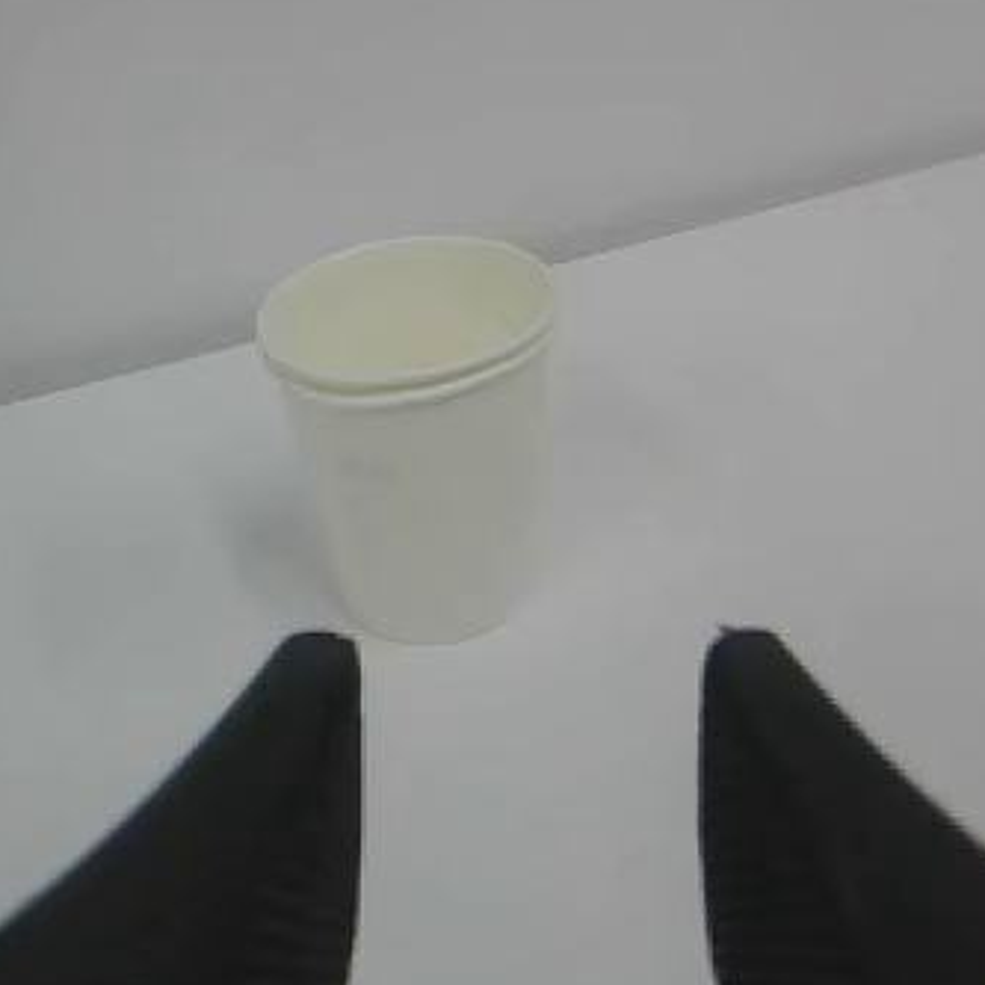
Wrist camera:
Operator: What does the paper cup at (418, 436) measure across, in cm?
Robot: 6 cm
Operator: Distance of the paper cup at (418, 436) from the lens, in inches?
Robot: 13 in
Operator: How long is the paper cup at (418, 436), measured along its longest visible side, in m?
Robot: 0.10 m
